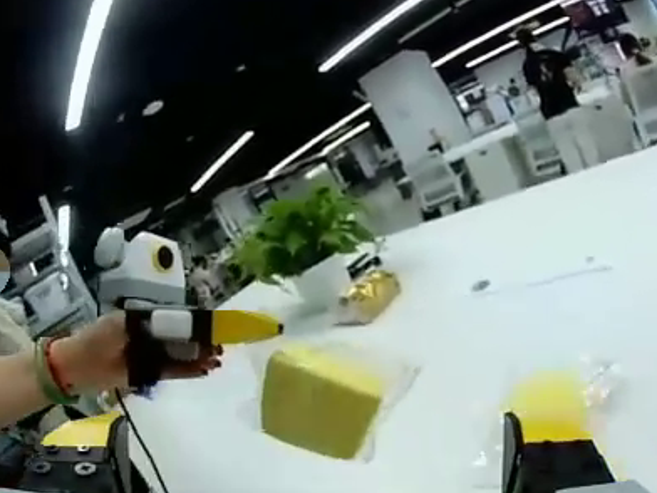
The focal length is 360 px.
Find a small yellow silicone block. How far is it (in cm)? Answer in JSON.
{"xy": [320, 403], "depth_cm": 21.5}
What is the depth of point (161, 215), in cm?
531.9
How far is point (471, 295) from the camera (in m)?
0.595
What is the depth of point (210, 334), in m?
0.254
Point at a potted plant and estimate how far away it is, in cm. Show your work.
Location: (302, 240)
Opposite edges: (285, 279), (332, 190)
Span in the image = √((332 - 285)² + (279 - 190)²) = 101 px
True span ≈ 26.7 cm
Depth = focal length · true span / span in the image = 360 · 26.7 / 101 = 95.2 cm
